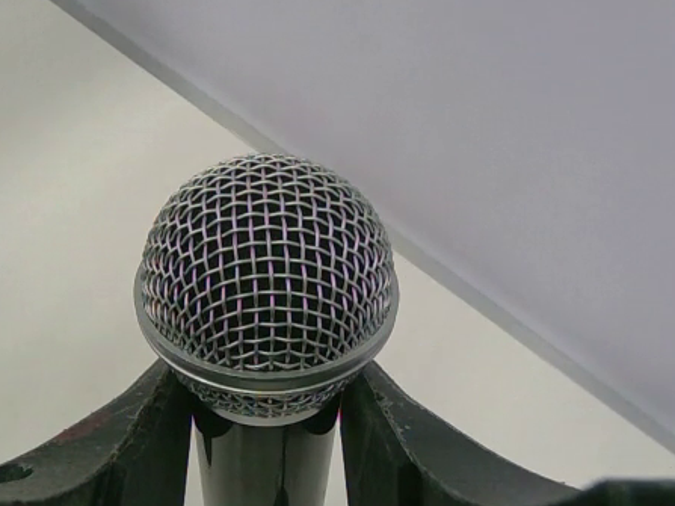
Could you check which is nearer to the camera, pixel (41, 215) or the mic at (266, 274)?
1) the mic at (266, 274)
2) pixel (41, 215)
1
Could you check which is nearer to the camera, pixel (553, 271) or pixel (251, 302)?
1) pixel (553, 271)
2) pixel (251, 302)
2
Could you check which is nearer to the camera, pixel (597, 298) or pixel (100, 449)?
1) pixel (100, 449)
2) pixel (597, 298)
1
